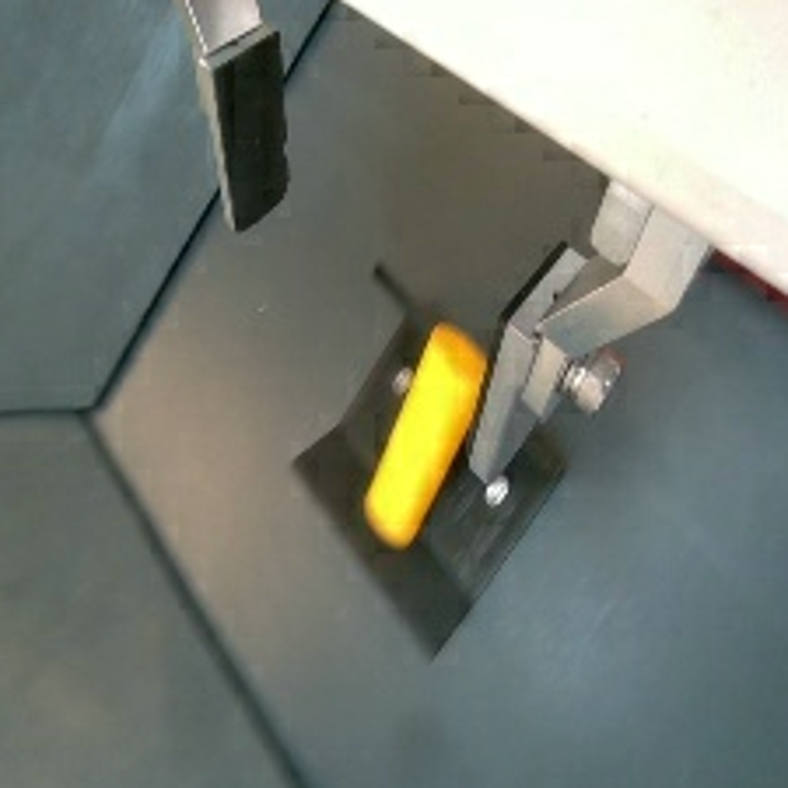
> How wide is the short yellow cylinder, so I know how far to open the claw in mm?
32
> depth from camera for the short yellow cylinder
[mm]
271
